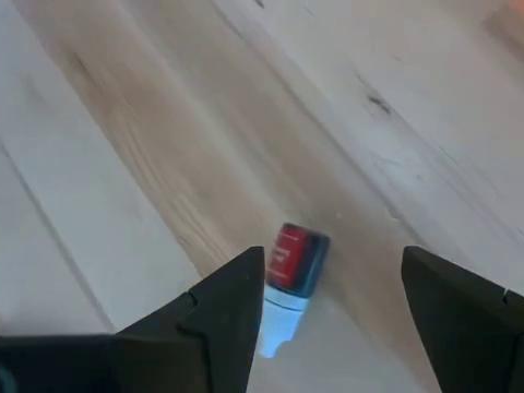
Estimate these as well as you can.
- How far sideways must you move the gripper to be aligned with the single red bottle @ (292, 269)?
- Close to 1.3 centimetres left.
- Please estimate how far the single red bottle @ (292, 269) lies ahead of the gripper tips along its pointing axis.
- Something like 1.3 centimetres.
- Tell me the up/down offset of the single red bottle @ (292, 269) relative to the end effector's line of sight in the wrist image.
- Moving 1.1 centimetres down aligns it.
